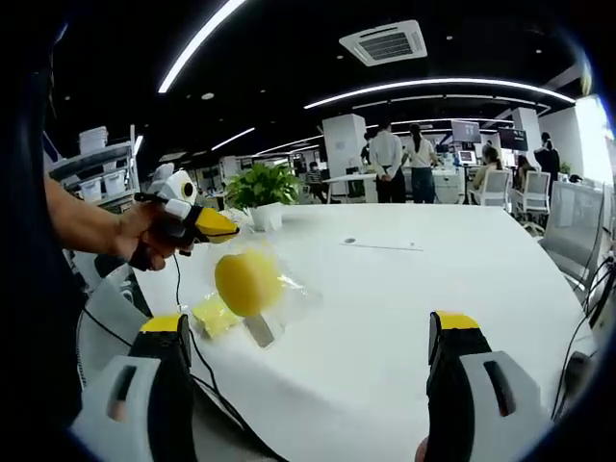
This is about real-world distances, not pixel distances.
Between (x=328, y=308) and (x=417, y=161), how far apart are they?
2.658 meters

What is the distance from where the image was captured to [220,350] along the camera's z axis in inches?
11.12

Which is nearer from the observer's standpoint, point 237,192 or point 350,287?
point 350,287

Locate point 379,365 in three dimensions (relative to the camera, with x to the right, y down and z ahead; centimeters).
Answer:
(9.7, 19.3, 22.2)

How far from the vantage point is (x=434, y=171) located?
2.601m

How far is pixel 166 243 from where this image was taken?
0.237 m

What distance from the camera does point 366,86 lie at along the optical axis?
3.235 metres

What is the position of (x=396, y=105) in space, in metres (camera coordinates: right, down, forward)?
(2.505, -3.540, 4.732)

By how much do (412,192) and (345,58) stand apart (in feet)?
7.657

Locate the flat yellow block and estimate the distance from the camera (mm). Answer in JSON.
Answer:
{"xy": [216, 314], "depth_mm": 333}

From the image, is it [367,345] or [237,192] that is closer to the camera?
[367,345]

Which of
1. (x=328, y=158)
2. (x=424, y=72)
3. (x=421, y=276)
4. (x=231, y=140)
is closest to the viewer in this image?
(x=421, y=276)

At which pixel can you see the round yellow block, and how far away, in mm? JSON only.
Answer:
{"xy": [248, 281], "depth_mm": 179}

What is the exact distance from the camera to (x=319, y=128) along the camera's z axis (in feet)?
18.967

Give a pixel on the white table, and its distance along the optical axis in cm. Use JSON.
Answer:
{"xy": [404, 308], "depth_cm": 32.3}

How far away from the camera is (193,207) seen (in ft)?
0.717

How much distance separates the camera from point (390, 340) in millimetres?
262

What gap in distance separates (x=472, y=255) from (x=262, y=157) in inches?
243.07

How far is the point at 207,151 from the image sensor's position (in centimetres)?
554.8

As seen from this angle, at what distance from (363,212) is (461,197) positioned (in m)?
2.516
